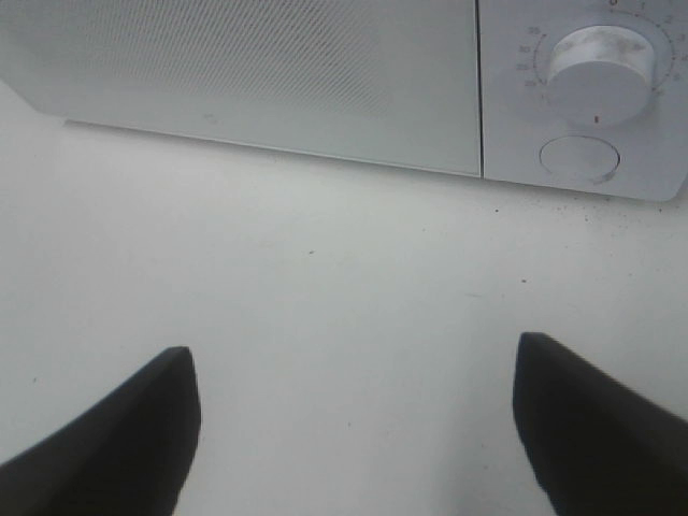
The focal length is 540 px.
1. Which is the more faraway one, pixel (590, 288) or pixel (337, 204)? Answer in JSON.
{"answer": "pixel (337, 204)"}
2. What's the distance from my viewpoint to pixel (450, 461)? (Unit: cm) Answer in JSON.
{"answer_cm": 25.2}
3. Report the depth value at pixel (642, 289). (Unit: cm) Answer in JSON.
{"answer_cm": 27.4}
